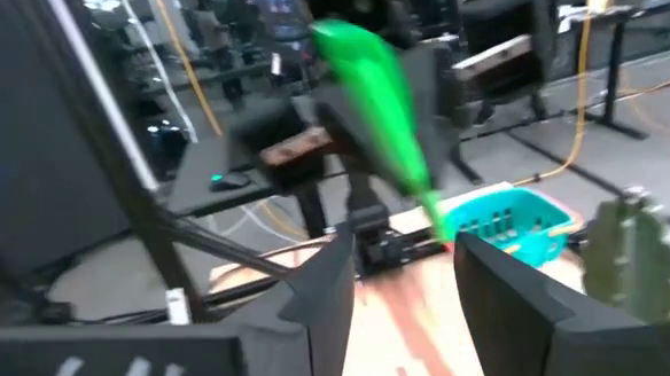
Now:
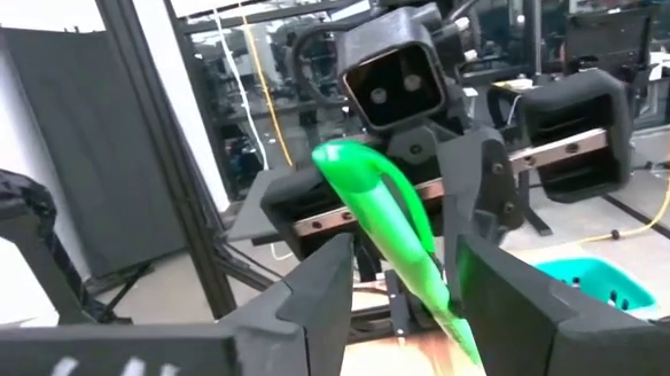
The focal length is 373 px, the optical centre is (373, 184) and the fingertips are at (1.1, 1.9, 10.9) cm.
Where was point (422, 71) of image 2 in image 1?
out of view
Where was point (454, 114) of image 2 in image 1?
[403, 34]
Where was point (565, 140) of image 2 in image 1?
[499, 46]
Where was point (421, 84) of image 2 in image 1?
[370, 5]
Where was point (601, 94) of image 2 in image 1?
[526, 2]
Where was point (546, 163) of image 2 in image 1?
[484, 70]
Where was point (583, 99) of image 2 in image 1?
[511, 6]
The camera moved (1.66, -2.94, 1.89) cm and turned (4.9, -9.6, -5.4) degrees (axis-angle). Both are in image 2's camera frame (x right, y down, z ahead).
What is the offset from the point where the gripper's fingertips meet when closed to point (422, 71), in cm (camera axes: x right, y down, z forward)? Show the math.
Match in image 1: out of view, so can't triangulate
Depth by eye ≈ 18.3 cm
Right of the camera = (x - centre x) * depth / focal length = (422 - 373) * 18.3 / 373 = 2.4 cm
Down from the camera = (y - centre y) * depth / focal length = (71 - 184) * 18.3 / 373 = -5.5 cm
Offset = (right, down, depth) - fingertips = (2.4, -5.5, 18.3) - (1.1, 1.9, 10.9) = (1.3, -7.4, 7.4) cm
Between the fingers? no
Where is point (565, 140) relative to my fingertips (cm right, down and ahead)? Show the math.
Match in image 1: (499, 46)
Lens distortion: small
Corrected for the turn = (499, 46) rotated by (-4.9, 9.6, 5.4) degrees = (581, 88)
Shift in y = 88 - 140 = -52 px
Pixels from centre = 88 - 184 = -96 px
Depth = (focal length * move down - pixels from centre * move ahead) / shift = (373 * (-2.94) - (-96) * 1.89) / (-52) = (-1096.62 - (-181.44)) / (-52) = -915.18 / (-52) = 17.6 cm
Right of the camera = (x - centre x) * depth / focal length = (565 - 373) * 17.6 / 373 = 9.1 cm
Down from the camera = (y - centre y) * depth / focal length = (140 - 184) * 17.6 / 373 = -2.1 cm
Offset = (right, down, depth) - fingertips = (9.1, -2.1, 17.6) - (1.1, 1.9, 10.9) = (8.0, -4.0, 6.7) cm
Between the fingers? no
